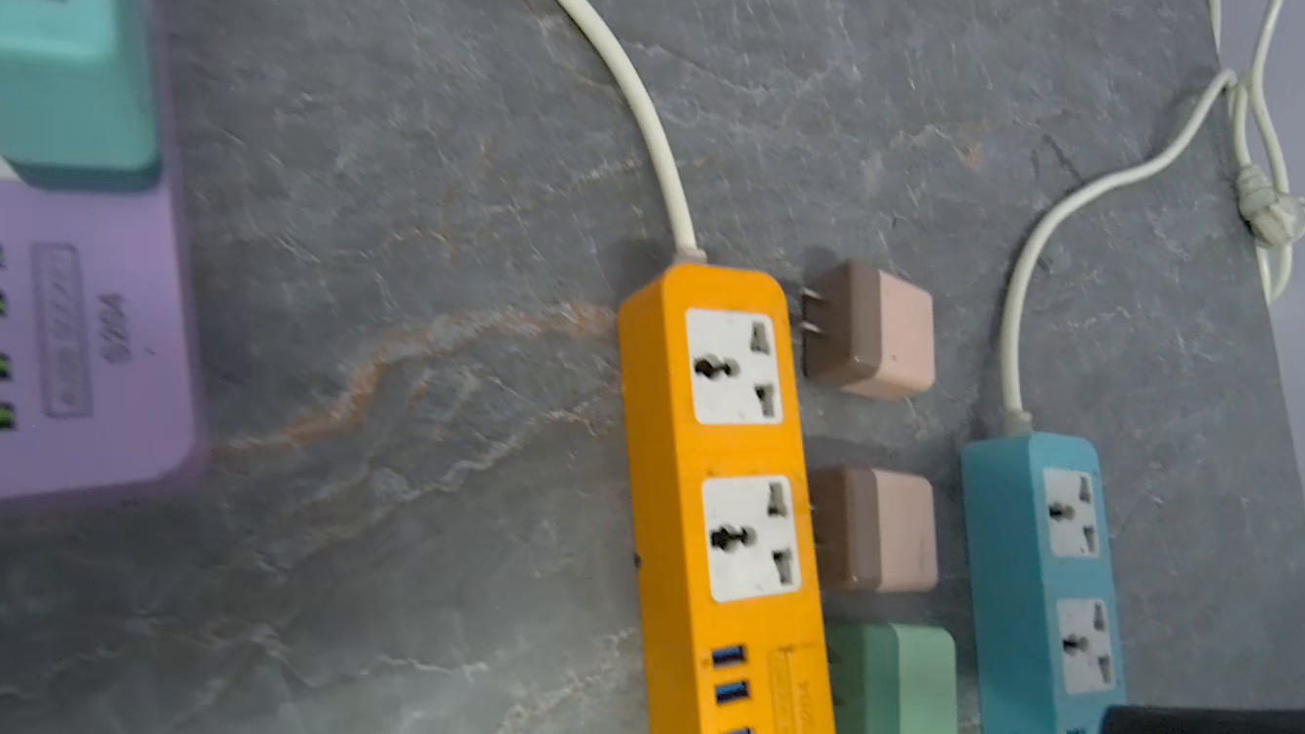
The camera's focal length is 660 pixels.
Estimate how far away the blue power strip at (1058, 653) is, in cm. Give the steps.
Actual span ≈ 5.7 cm
Endpoints: (978, 661), (1122, 648)
Apparent span = √((1122 − 978)² + (661 − 648)²) = 145 px
Depth = focal length × actual span / apparent span = 660 × 5.7 / 145 = 25.9 cm
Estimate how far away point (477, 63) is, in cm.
21.9
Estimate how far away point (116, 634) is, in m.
0.156
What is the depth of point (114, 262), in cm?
14.0
